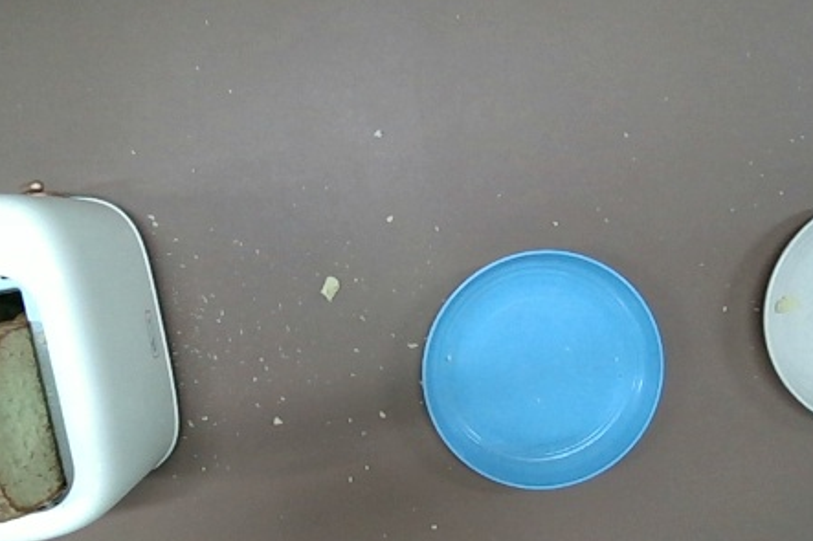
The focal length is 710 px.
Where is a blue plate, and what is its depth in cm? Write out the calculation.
Pixel: (544, 353)
Edges: (423, 370), (663, 370)
Apparent size = 663 - 423 = 240 px
Real size ≈ 19.8 cm
Depth = focal length * real size / apparent size = 710 * 19.8 / 240 = 58.6 cm
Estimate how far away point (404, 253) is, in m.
0.591
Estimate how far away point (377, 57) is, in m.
0.573
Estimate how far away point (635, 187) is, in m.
0.589
